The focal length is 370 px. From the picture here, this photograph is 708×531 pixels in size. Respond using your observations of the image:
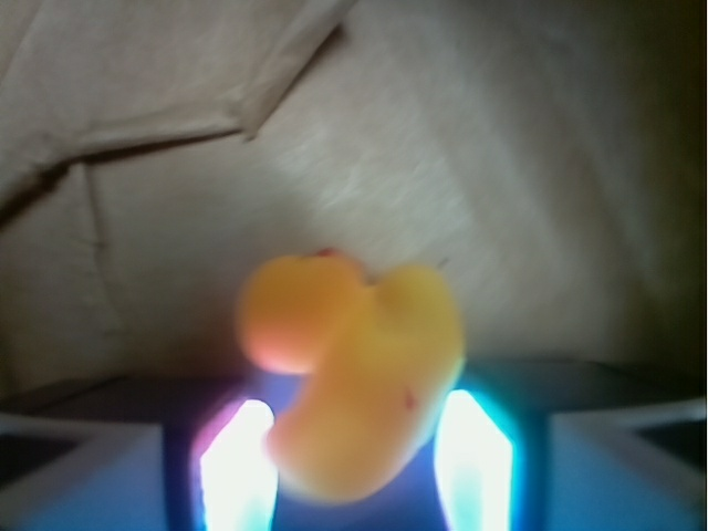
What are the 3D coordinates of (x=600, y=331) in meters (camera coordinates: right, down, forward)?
(0.051, 0.012, 0.067)

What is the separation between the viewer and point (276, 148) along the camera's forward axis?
0.060 meters

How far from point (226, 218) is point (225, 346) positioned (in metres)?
0.021

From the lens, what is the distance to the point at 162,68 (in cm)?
5.7

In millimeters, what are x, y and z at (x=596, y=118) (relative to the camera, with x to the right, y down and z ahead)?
(47, -27, 62)

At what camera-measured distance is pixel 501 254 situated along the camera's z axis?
0.064 m

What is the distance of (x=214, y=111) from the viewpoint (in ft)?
0.192

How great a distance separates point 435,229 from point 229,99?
0.041 meters

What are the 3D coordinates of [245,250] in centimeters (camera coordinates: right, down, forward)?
(-1.5, -0.3, 6.1)

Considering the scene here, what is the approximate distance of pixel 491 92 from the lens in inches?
2.42

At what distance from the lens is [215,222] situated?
0.197 feet

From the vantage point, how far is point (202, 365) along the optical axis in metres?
0.060

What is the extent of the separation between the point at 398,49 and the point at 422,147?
17 millimetres

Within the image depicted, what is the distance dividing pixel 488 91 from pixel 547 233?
0.027 meters

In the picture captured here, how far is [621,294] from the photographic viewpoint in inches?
2.64

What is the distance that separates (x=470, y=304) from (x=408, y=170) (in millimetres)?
26

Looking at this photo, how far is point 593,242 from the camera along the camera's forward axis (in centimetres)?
6.4

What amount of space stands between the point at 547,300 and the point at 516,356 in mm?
12
